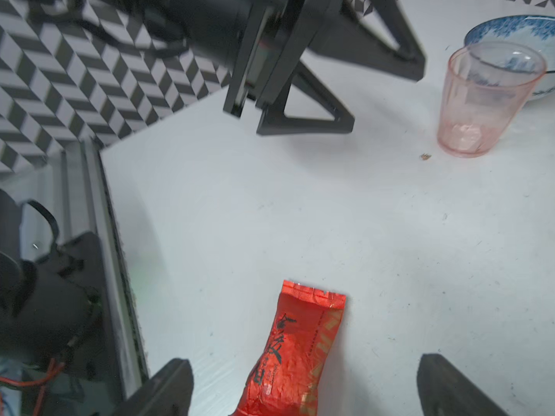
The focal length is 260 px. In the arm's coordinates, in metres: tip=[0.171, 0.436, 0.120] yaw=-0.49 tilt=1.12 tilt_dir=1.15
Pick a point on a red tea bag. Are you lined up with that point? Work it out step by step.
Red tea bag: at (292, 360)
Where the gripper would land if it went straight down: (305, 390)
Gap right in the image ~ -0.008 m
Gap up in the image ~ 0.016 m
Image right, in the arm's axes = (cos(yaw), sin(yaw)) = (cos(-0.49), sin(-0.49)) = (0.882, -0.471)
Image up, in the arm's axes = (-sin(yaw), cos(yaw)) = (0.471, 0.882)
Move = gap right * image right + gap up * image up = -0.008 * (0.882, -0.471) + 0.016 * (0.471, 0.882) = (0.000, 0.018) m
New position = tip + move = (0.171, 0.436) + (0.000, 0.018) = (0.171, 0.454) m
Length of the move = sqrt(0.000**2 + 0.018**2) = 0.018 m
Lined up (within 0.02 m)? 0.018 < 0.02, so yes
